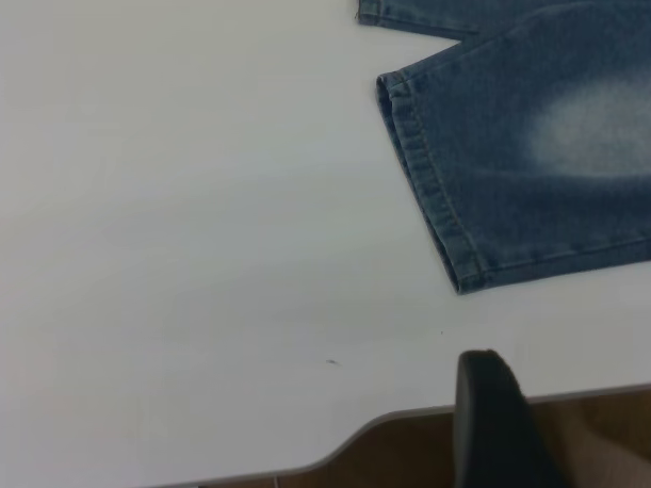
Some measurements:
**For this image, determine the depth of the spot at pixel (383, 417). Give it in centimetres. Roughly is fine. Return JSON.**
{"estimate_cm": 39}

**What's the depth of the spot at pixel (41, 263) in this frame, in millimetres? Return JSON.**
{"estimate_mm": 434}

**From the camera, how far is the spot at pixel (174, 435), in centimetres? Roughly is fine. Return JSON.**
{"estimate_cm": 40}

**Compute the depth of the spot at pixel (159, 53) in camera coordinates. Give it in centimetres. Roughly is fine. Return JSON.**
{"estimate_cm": 48}

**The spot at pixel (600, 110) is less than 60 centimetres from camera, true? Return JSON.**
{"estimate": true}

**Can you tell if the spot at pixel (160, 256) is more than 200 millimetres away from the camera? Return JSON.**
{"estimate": true}

